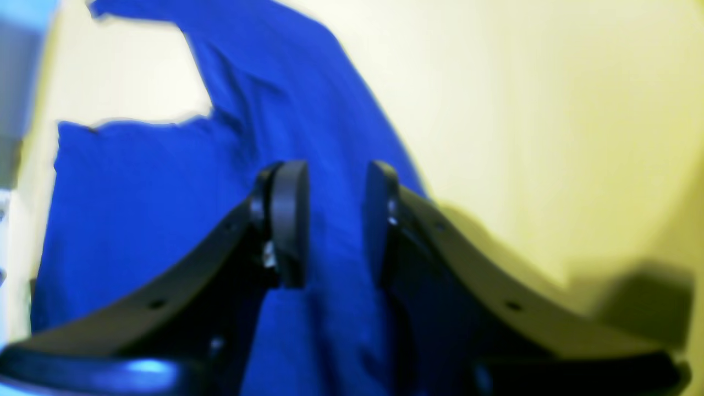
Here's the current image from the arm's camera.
Q1. What distance is the point at x=700, y=285 from the camera at, in centimetres?
A1. 11.9cm

Q2. Estimate, in the real 3D scene, the distance from the point at x=42, y=42 to the point at x=700, y=285. (Unit: centimetres)
A2. 82.2cm

Q3. From this vantage point, how far off is the point at x=42, y=42, in centimetres?
A3. 49.8cm

Q4. Looking at this photo, what's the depth of the point at x=29, y=84, in centimetres?
A4. 50.1cm

